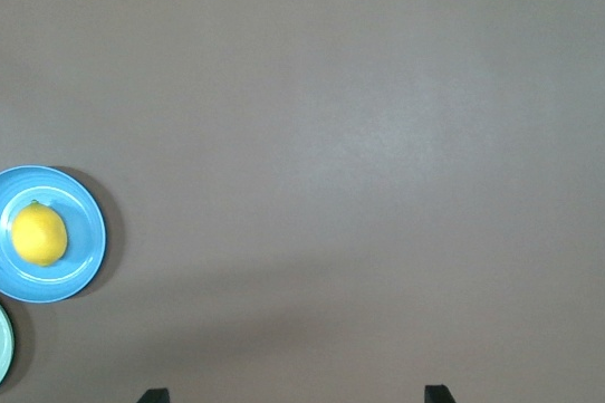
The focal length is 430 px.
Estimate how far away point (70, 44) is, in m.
0.610
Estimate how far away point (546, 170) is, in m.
0.630
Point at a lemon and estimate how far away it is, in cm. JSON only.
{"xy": [38, 232], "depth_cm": 57.8}
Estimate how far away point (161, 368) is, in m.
0.659
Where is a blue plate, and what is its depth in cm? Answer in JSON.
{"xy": [1, 199], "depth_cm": 61.9}
